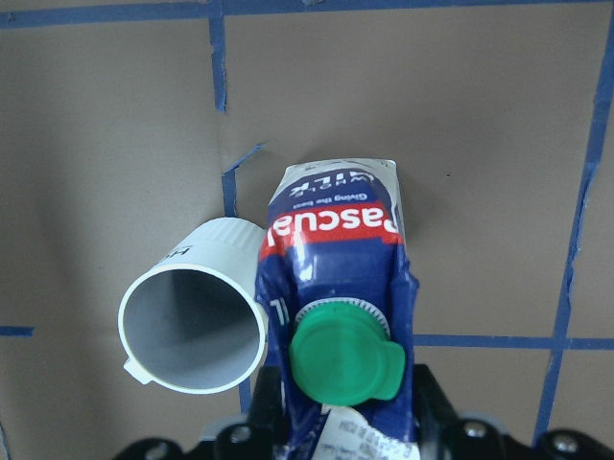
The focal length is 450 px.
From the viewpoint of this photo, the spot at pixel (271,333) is 13.8 cm away.
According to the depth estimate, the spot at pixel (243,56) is 28.8 cm from the camera.
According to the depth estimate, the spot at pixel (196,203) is 32.3 cm from the camera.
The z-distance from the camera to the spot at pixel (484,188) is 30.2 cm.
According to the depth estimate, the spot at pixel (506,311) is 33.0 cm from the camera.
